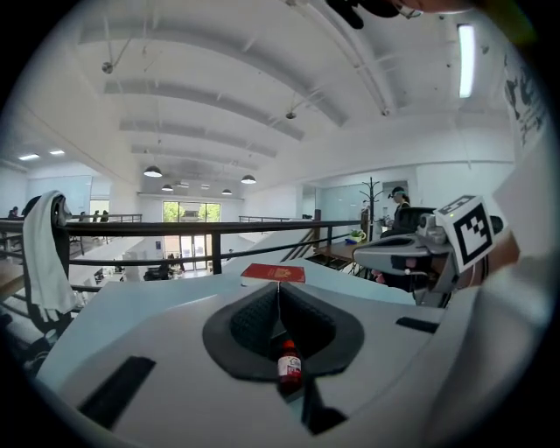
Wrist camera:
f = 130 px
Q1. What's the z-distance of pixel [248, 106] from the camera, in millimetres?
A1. Roughly 2715 millimetres from the viewpoint.

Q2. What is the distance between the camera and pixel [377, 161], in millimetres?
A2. Maybe 2596 millimetres.

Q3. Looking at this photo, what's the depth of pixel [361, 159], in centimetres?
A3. Maybe 289.9 centimetres.

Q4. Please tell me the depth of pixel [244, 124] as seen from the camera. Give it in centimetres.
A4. Around 339.6 centimetres.

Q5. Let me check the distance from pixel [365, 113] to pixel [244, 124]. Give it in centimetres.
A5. Around 336.1 centimetres, point to point.

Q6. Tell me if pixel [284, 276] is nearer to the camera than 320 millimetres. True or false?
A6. False

